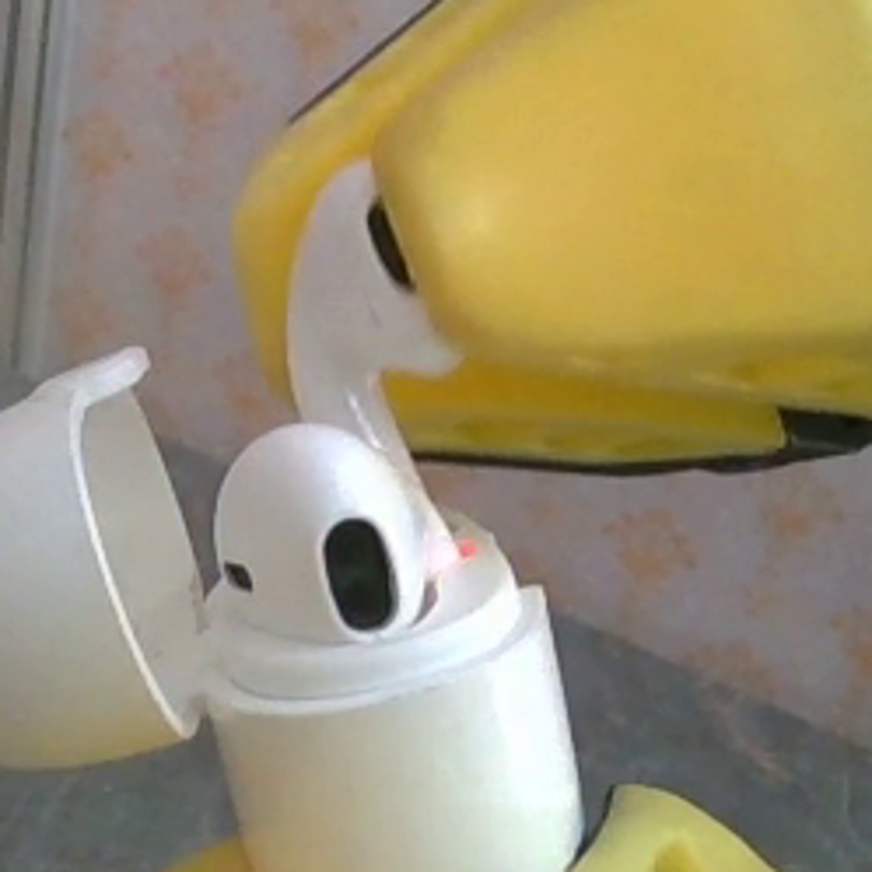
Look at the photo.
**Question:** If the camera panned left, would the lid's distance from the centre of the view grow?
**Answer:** no

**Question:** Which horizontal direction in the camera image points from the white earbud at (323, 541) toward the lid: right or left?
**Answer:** left

